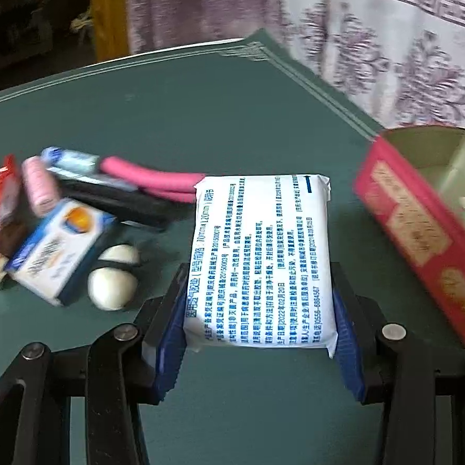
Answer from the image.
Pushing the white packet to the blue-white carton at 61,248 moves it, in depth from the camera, farther
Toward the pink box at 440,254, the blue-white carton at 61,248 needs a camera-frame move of 27.9 centimetres to the right, 0.2 centimetres down and 0.2 centimetres back.
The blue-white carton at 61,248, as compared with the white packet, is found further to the left in the image.
